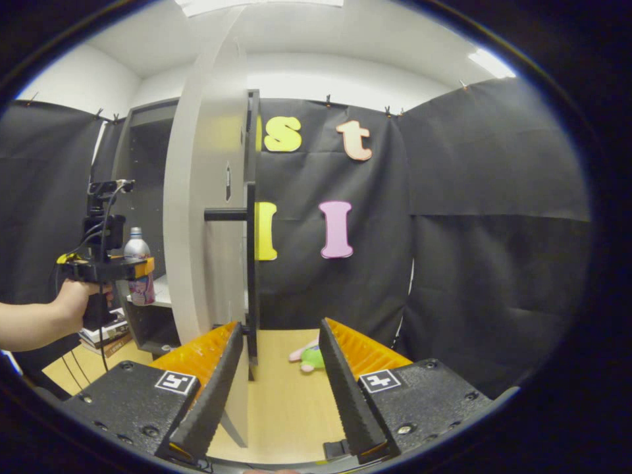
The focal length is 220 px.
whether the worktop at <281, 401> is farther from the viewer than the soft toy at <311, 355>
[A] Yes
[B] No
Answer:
[B]
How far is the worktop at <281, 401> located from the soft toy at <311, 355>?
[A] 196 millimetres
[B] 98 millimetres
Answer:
[A]
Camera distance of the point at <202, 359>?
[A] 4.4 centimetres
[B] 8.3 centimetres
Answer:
[B]
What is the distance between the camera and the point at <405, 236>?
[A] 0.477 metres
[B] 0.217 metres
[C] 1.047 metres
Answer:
[C]
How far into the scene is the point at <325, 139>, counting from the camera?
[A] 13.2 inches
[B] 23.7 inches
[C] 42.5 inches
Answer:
[C]
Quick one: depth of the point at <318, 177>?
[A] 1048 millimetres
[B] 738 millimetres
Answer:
[A]
